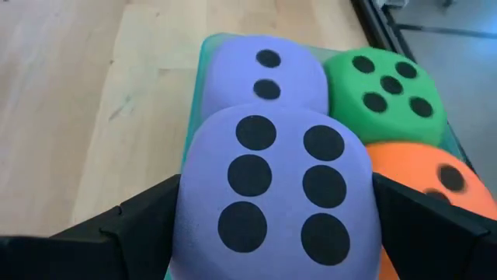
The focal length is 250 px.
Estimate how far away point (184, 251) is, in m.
0.082
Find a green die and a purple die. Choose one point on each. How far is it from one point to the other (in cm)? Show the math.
Green die: pixel (385, 102), depth ≈ 15.8 cm
Purple die: pixel (278, 221), depth ≈ 8.2 cm
Difference in the image plane ≈ 9.2 cm
Depth difference = 15.8 − 8.2 = 7.6 cm
Straight-line distance = √(difference in the image plane² + depth difference²) = √(9.2² + 7.6²) = 11.9 cm
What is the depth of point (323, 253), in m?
0.079
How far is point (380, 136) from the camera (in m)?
0.150
